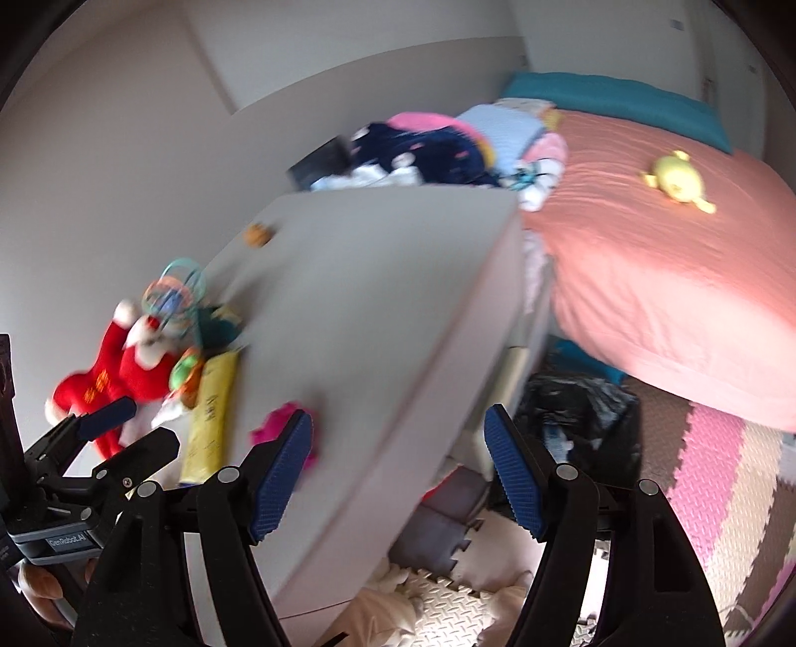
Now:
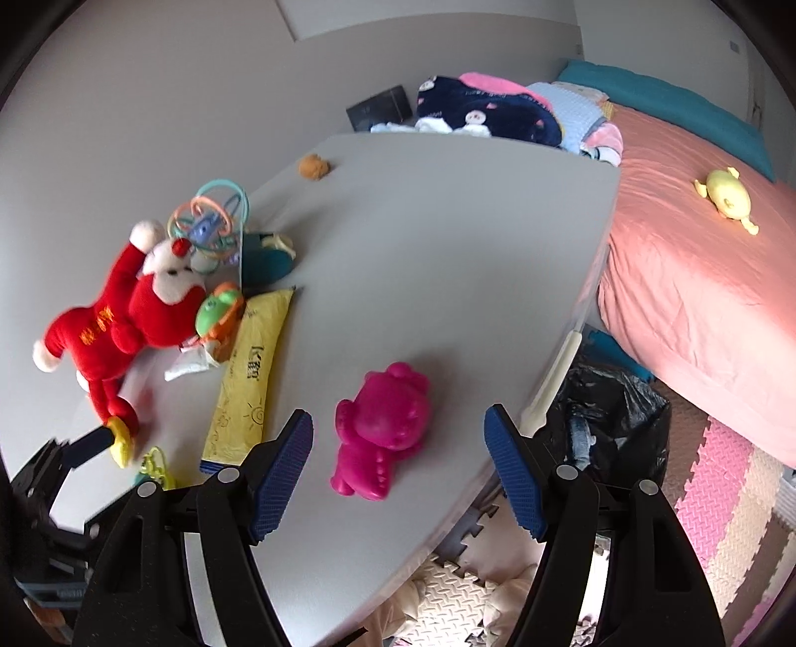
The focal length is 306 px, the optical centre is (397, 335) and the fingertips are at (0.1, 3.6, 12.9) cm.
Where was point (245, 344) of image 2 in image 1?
[205, 394]
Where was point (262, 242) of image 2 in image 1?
[212, 314]
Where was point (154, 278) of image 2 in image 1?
[137, 347]
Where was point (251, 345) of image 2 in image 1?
[210, 394]
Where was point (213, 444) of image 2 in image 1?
[187, 469]
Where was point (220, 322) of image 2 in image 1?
[187, 379]
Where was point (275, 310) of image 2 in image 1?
[227, 366]
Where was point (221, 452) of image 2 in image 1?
[192, 474]
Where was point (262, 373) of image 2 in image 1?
[218, 415]
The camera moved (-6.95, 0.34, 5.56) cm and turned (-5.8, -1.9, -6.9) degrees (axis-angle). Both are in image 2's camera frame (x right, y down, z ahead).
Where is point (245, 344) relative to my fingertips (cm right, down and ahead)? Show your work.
Same point in image 1: (205, 394)
Lens distortion: too large to triangulate
Depth by eye ~ 19.4 cm
Right of the camera ~ -10.6 cm
Down from the camera ~ 0.6 cm
Offset = (right, down, depth) - fingertips = (-10.6, 0.6, 19.4) - (0.1, 3.6, 12.9) = (-10.7, -3.0, 6.5) cm
Between the fingers? no
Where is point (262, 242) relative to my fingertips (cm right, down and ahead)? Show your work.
Same point in image 1: (212, 314)
Lens distortion: too large to triangulate
Depth by eye ~ 23.9 cm
Right of the camera ~ -11.8 cm
Down from the camera ~ -8.1 cm
Offset = (right, down, depth) - fingertips = (-11.8, -8.1, 23.9) - (0.1, 3.6, 12.9) = (-11.9, -11.7, 11.0) cm
Between the fingers? no
